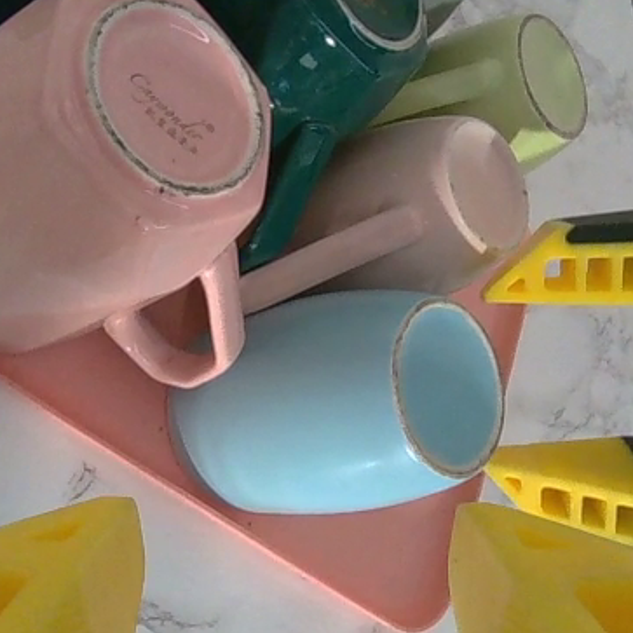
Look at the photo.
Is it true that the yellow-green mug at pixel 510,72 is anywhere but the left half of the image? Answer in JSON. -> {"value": "yes"}
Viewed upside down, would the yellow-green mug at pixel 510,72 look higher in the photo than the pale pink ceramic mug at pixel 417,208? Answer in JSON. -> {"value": "no"}
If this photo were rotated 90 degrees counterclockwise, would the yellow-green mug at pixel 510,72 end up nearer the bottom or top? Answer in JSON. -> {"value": "top"}
